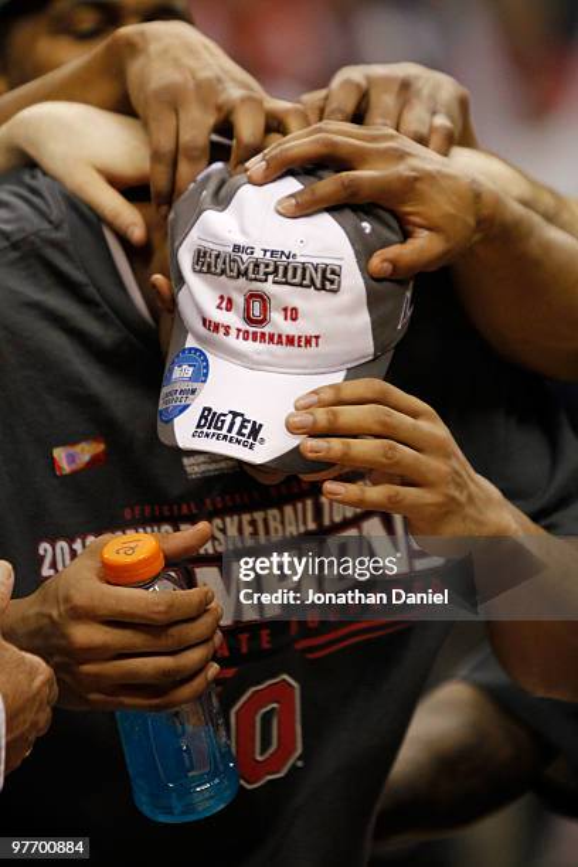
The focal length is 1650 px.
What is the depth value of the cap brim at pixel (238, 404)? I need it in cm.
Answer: 118.0
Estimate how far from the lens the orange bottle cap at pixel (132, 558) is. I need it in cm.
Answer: 108.2
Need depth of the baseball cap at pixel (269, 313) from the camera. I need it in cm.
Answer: 117.7
